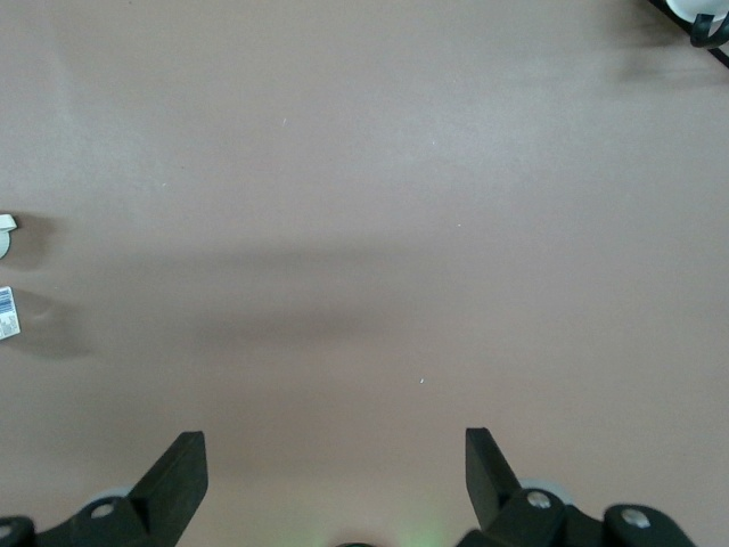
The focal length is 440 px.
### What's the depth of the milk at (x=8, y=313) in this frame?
Roughly 25.6 in.

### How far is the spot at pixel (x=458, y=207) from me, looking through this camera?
Roughly 22.7 in.

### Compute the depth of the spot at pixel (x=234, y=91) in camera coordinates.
Roughly 22.3 in.

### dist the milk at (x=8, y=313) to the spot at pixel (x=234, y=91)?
Roughly 18.7 in.

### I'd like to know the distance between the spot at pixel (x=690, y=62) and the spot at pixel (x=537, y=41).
Roughly 7.2 in.

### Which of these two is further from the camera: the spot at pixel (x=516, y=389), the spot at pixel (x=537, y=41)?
The spot at pixel (x=516, y=389).

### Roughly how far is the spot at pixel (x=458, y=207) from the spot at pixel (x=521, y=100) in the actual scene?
Roughly 5.9 in.

